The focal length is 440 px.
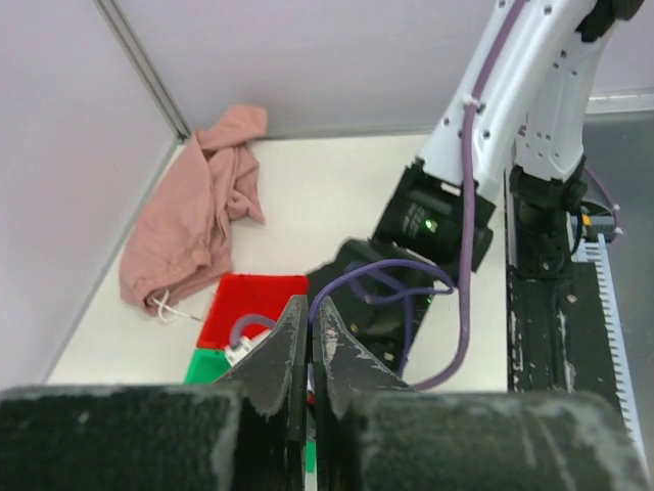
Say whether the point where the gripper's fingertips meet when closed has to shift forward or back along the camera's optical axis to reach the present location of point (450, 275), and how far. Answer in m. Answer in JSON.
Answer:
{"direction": "forward", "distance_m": 0.192}

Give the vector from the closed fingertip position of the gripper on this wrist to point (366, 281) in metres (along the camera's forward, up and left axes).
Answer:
(0.148, -0.005, -0.032)

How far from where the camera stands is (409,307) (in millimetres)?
339

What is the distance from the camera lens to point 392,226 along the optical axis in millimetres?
362

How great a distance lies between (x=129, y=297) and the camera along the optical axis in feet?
2.427

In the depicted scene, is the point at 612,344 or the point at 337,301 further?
the point at 612,344

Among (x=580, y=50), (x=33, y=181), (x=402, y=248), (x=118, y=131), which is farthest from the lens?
(x=118, y=131)

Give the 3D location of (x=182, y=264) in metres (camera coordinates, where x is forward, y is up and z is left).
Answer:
(0.727, -0.032, 0.240)

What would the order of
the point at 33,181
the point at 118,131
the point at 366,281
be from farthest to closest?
1. the point at 118,131
2. the point at 33,181
3. the point at 366,281

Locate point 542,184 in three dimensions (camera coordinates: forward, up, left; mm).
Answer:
(556, 76, -269)

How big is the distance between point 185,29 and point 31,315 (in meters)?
0.598

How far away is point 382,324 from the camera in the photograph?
30.1 cm

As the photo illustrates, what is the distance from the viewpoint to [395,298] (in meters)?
0.311

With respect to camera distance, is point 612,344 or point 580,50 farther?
point 612,344

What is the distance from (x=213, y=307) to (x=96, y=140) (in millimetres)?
455

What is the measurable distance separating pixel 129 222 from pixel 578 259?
0.828m

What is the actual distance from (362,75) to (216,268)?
18.60 inches

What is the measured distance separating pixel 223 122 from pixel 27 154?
14.77 inches

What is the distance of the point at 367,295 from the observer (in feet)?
0.957

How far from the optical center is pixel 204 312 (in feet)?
2.363

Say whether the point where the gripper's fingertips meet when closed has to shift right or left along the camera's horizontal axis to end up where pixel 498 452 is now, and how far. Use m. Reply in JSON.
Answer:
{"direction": "right", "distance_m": 0.017}

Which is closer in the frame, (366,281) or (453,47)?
(366,281)

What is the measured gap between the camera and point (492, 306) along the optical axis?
24.40 inches

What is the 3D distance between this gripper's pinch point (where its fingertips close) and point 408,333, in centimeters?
22.2

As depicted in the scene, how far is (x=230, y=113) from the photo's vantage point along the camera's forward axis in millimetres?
936

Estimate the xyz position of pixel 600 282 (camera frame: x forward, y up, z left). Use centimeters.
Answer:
(60.2, -5.1, -37.0)

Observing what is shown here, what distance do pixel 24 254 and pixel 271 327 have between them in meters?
0.421
